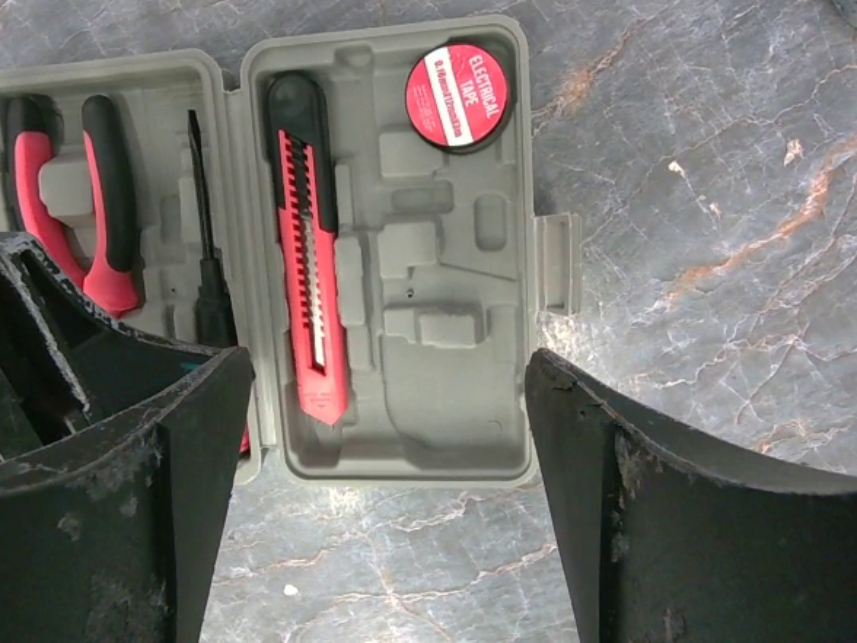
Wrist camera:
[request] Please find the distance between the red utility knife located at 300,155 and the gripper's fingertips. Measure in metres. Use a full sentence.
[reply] The straight-line distance between the gripper tips and the red utility knife located at 300,155 is 0.133 m.
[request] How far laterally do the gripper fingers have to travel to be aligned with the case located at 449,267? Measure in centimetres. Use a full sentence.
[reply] To line the gripper up with the case located at 449,267, it needs to move 2.8 cm to the right.
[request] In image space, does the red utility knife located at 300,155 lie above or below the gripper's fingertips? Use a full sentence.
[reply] In the photo, the red utility knife located at 300,155 is above the gripper's fingertips.
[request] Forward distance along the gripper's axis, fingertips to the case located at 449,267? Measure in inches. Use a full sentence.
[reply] Along where the gripper points, the separation between its tips and the case located at 449,267 is 3.6 in.
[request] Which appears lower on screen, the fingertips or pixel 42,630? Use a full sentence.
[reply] In the shot, pixel 42,630 appears lower than the fingertips.
